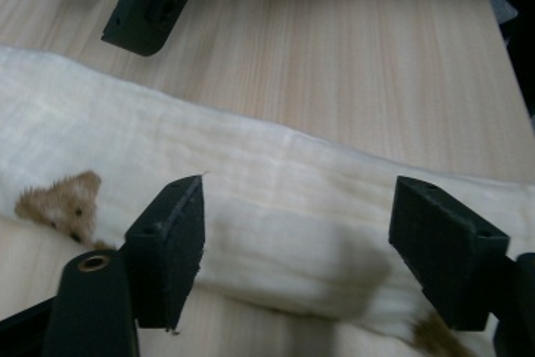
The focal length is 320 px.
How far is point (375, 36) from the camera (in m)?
0.196
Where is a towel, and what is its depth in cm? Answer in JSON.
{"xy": [54, 121], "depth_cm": 15.2}
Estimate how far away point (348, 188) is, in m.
0.149
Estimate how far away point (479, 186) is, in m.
0.153
